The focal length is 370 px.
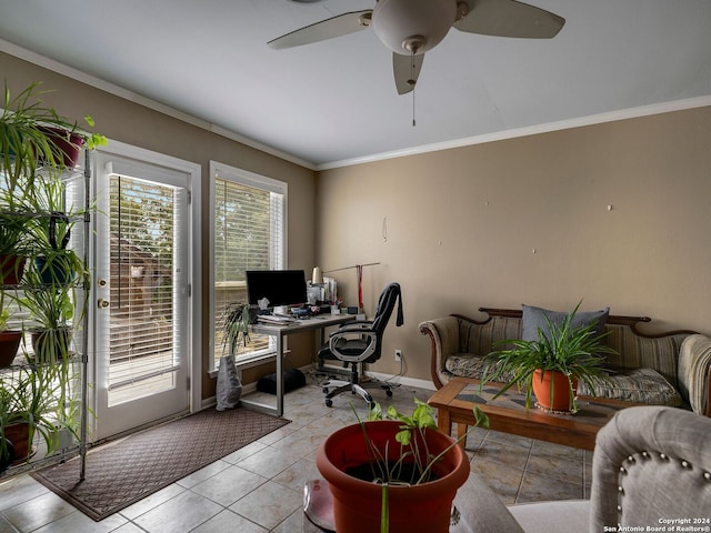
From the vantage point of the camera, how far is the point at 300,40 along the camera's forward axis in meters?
1.56

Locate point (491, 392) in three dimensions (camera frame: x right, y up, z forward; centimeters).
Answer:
(81, -75, 218)

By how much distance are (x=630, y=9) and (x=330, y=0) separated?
4.96 feet

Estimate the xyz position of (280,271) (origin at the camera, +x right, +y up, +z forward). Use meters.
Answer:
(-0.76, -0.05, 3.69)

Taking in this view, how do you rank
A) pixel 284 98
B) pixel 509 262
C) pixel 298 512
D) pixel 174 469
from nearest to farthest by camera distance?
pixel 298 512
pixel 174 469
pixel 284 98
pixel 509 262

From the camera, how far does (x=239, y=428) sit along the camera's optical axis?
2787 mm

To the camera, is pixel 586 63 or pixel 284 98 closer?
pixel 586 63

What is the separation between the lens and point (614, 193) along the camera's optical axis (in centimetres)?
306

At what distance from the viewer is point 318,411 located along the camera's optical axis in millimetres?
3109

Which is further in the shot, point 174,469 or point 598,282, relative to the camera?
point 598,282

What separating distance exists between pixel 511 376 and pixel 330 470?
8.37 ft

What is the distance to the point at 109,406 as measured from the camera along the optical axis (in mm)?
2570

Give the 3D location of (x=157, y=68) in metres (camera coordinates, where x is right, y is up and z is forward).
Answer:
(-1.29, 1.29, 2.38)

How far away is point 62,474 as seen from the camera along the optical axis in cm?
213

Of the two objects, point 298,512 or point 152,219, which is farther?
point 152,219

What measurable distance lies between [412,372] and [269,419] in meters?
1.61

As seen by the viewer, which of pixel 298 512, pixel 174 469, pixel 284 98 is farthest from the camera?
pixel 284 98

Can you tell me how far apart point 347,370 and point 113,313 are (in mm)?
2264

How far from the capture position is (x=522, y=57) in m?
2.27

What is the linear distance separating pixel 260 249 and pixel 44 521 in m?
2.59

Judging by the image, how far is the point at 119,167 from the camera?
2613mm

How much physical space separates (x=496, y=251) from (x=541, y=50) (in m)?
1.78

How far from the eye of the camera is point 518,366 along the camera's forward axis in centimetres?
176
